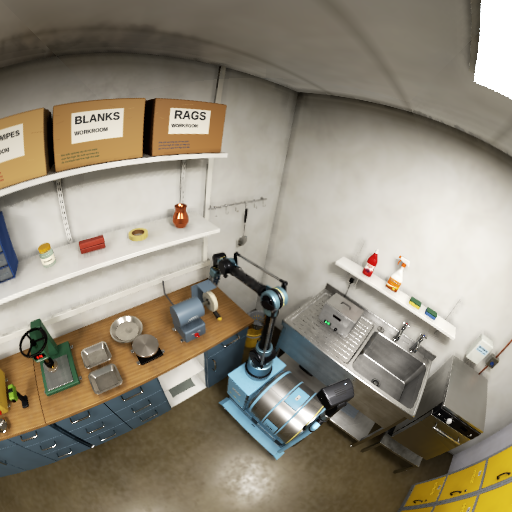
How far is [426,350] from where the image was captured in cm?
135.5

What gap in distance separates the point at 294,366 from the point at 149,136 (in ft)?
7.09

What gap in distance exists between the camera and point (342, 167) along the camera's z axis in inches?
61.08

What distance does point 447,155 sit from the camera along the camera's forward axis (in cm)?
96.4

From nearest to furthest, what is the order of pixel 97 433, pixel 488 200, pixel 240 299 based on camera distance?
pixel 488 200
pixel 97 433
pixel 240 299

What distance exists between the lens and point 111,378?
1.00 metres

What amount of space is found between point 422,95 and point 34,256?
2123 mm

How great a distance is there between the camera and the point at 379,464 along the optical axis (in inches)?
48.86

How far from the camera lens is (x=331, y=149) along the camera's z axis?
156.4 centimetres

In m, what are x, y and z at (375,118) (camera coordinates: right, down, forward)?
(0.834, -0.960, 1.229)

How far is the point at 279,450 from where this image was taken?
3.929 ft

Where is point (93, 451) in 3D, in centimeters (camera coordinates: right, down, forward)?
(-135.5, 163.0, 102.6)

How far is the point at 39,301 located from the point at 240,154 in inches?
67.21

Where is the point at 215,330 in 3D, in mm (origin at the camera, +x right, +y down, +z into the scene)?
(-278, 512, 1487)

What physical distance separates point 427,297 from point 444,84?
1.39 metres

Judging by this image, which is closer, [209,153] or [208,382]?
[209,153]

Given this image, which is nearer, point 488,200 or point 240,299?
point 488,200

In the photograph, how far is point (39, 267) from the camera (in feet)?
2.48

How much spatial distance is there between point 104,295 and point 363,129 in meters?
2.15

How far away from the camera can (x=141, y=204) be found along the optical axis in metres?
1.22

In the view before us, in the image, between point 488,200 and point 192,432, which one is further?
point 192,432

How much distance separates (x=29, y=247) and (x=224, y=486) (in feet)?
6.88

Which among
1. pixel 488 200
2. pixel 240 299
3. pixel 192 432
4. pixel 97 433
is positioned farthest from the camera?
pixel 240 299
